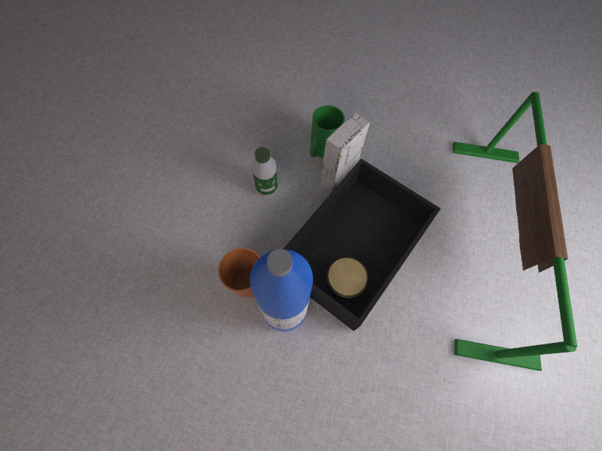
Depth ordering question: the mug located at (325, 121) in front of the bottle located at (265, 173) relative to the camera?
no

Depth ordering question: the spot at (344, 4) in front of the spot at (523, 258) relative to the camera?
no

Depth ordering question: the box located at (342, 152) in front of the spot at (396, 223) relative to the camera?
yes

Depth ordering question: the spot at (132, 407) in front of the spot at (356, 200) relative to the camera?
yes

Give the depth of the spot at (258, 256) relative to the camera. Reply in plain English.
It's 62.1 cm away.

